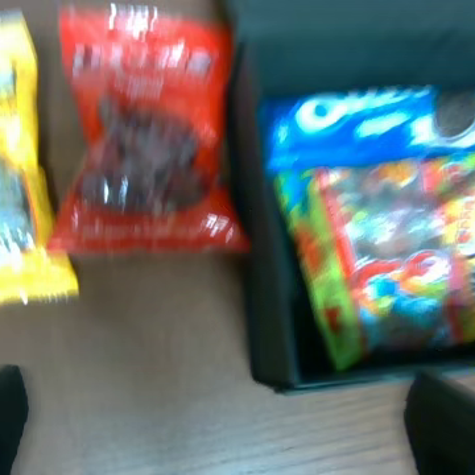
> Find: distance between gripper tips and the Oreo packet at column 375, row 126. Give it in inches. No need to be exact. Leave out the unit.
9
